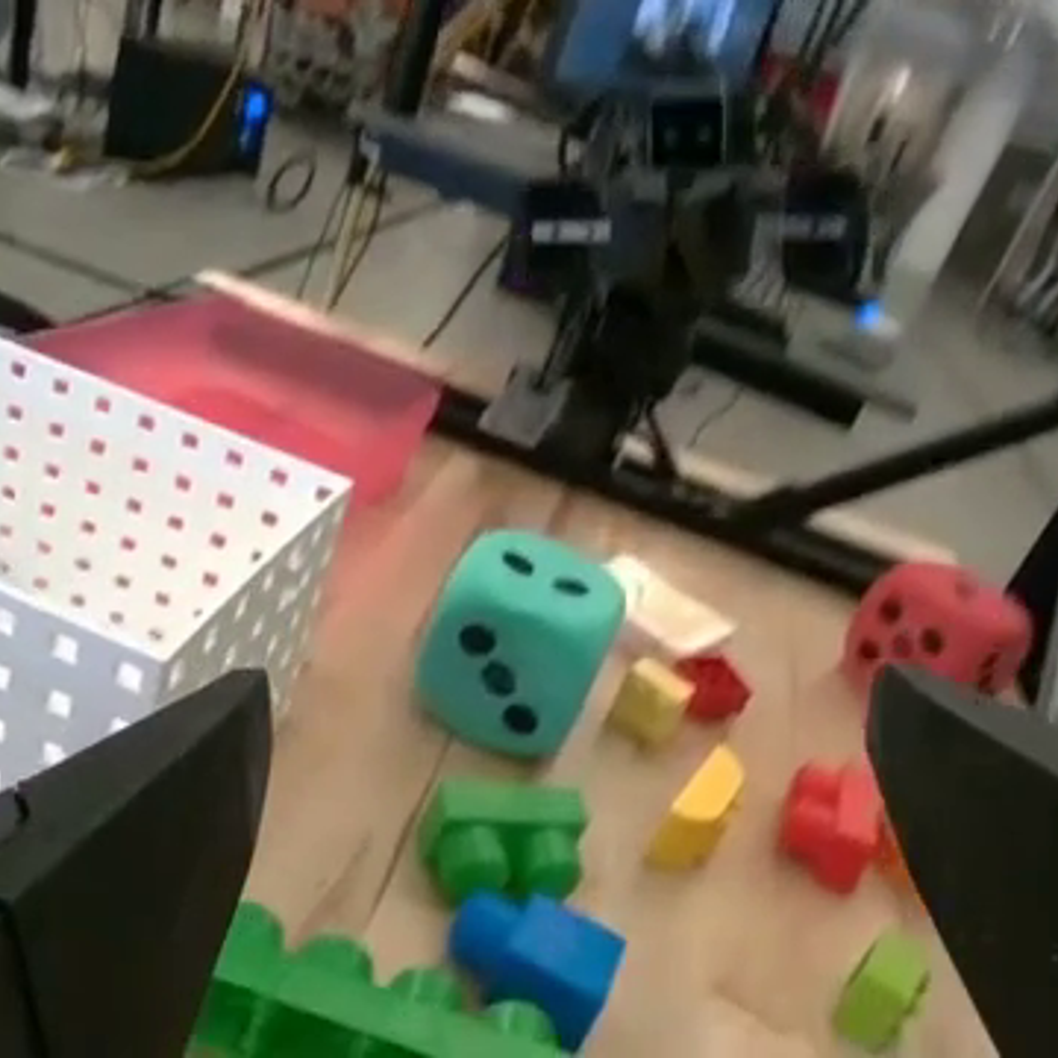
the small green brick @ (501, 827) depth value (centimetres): 37.6
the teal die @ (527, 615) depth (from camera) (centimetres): 42.3
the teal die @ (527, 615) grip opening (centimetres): 7.8
